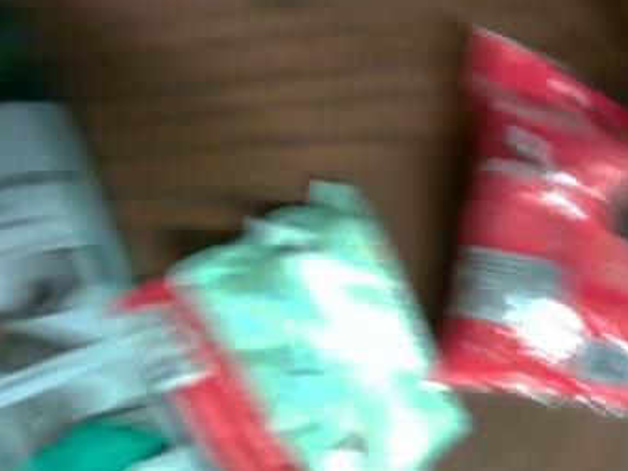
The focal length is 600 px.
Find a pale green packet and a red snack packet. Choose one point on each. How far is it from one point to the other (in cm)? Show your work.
Pale green packet: at (297, 292), depth ≈ 23.9 cm
Red snack packet: at (560, 327), depth ≈ 29.5 cm
Difference across the image ≈ 11.9 cm
Depth difference = 29.5 − 23.9 = 5.6 cm
Straight-line distance = √(difference across the image² + depth difference²) = √(11.9² + 5.6²) = 13.2 cm
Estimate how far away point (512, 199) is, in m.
0.285
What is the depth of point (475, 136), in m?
0.311
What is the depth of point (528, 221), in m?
0.288
